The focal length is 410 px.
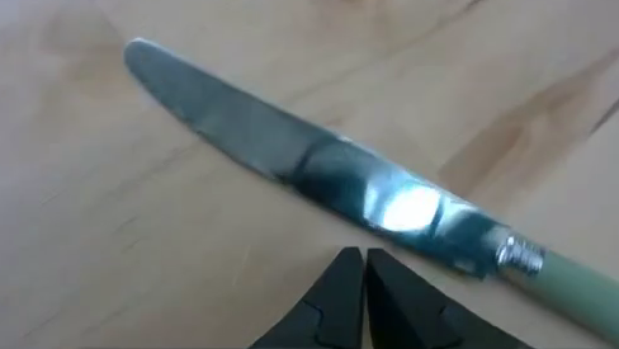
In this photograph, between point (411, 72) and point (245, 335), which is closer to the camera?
point (245, 335)

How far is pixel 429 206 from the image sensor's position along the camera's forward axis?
0.11m

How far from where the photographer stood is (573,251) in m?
0.12

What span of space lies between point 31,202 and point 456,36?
0.419 feet

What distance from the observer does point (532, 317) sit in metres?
0.11

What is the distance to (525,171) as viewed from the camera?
0.12 m

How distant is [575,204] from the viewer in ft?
0.40

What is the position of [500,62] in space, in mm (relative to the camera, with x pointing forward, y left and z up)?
(128, -60, 35)

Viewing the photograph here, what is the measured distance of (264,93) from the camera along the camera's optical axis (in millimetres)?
117

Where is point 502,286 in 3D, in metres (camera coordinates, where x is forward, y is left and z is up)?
(0.113, -0.055, -0.032)

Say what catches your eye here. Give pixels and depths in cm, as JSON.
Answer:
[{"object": "green-handled knife", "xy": [336, 185], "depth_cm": 11.1}]

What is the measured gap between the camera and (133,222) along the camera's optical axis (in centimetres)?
10.6

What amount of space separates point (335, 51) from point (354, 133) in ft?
0.08

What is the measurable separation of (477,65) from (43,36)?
0.12 meters

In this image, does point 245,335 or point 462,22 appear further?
point 462,22

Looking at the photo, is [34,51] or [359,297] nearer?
[359,297]

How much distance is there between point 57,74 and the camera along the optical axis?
112 millimetres
